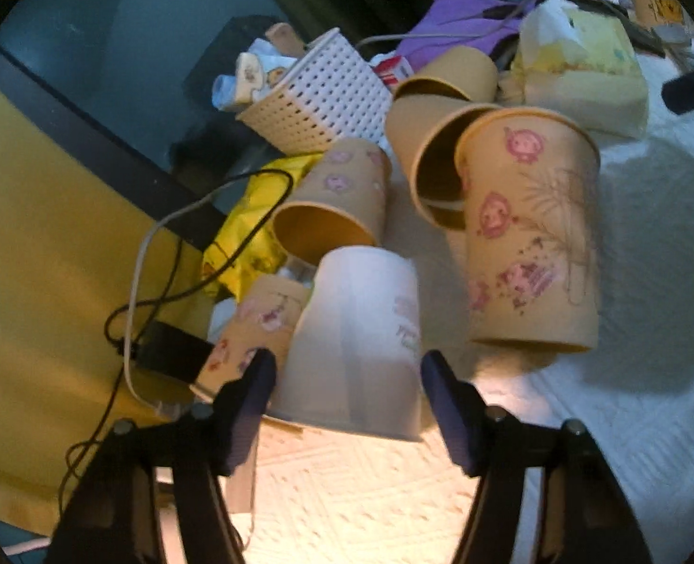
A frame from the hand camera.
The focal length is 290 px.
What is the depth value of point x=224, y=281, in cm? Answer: 21.8 cm.
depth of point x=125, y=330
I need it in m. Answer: 0.161 m.
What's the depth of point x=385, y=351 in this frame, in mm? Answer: 106 mm.
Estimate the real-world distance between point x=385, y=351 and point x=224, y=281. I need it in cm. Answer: 16.1 cm.
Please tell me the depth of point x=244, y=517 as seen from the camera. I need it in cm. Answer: 15.6 cm.
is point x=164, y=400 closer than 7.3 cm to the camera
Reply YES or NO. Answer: NO.
